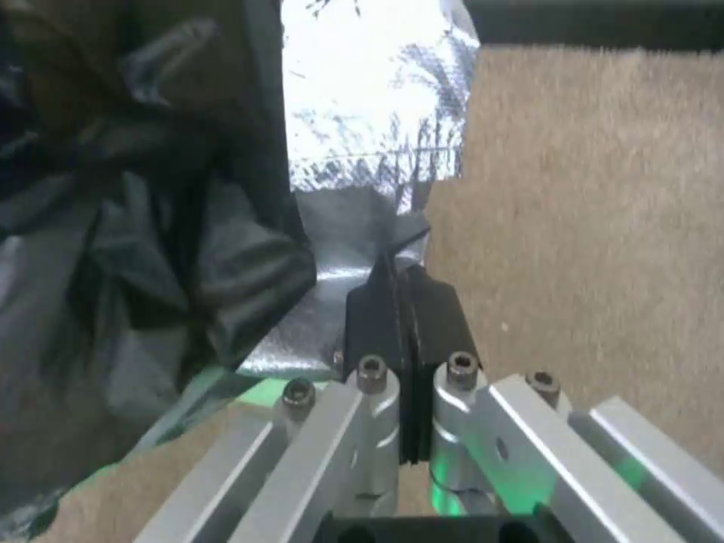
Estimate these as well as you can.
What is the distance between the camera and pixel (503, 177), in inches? roughly 16.9 in
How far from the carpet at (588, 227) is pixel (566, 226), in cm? roughly 2.3 cm
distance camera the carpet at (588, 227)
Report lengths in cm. roughly 39.8 cm
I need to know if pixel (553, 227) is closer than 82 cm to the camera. yes
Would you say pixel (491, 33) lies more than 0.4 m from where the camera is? yes
